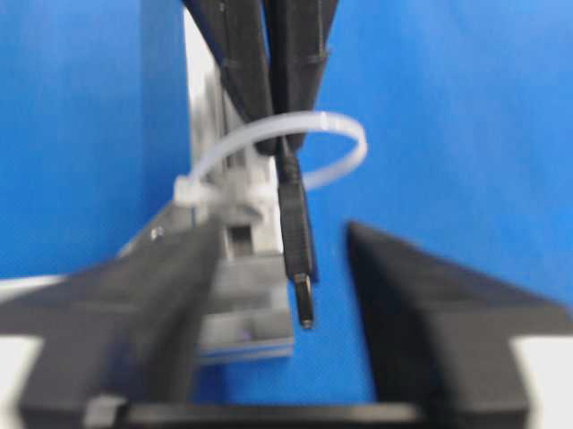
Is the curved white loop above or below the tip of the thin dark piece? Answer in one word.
Above
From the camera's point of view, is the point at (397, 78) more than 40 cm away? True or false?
false
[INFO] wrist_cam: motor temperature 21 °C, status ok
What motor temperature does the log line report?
The log line reports a motor temperature of 21 °C.
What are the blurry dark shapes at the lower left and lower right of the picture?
Gripper fingers
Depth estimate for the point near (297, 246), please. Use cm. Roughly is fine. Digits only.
15
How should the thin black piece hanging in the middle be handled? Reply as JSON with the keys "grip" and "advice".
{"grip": "gentle", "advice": "Pinch it lightly along its length and avoid bending it."}
